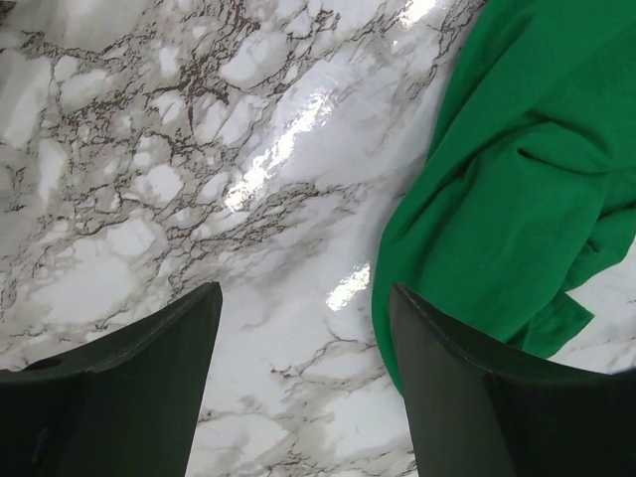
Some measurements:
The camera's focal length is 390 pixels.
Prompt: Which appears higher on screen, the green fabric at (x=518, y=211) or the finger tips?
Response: The green fabric at (x=518, y=211)

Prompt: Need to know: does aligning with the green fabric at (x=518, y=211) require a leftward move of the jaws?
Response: No

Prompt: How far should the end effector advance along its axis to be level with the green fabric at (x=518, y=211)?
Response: 4.2 centimeters

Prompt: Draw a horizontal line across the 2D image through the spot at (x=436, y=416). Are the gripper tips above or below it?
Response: Above

